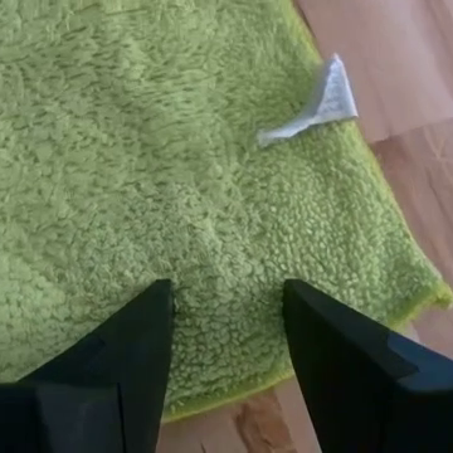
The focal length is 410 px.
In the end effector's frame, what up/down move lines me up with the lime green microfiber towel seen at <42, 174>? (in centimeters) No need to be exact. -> 3 centimeters up.
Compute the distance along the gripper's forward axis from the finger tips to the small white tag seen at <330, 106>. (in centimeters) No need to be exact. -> Approximately 3 centimeters.
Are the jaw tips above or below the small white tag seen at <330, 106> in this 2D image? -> Below.
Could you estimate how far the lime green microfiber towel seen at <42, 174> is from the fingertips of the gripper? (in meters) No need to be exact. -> Approximately 0.06 meters.
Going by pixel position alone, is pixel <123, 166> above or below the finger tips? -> Above.
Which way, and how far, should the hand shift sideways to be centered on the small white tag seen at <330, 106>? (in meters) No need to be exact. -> 0.03 meters right.
